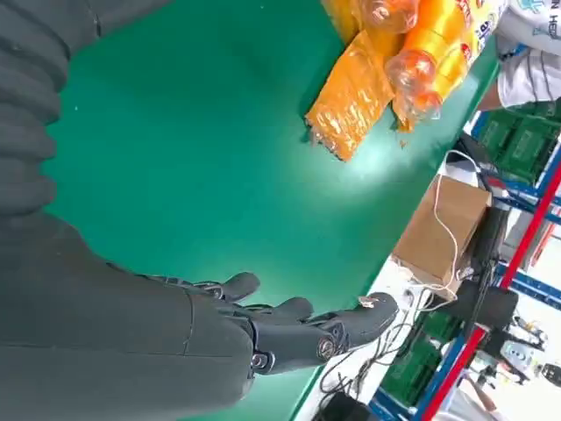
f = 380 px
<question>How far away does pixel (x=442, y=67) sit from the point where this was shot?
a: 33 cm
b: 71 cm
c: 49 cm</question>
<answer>c</answer>
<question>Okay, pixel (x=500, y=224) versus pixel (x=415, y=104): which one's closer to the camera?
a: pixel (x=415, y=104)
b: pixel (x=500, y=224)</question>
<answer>a</answer>
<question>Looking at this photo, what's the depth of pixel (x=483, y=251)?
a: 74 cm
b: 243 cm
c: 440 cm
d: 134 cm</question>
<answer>a</answer>
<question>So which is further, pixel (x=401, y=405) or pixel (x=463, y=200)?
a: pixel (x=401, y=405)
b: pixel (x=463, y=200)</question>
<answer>a</answer>
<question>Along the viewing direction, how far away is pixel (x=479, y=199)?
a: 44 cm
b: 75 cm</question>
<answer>b</answer>
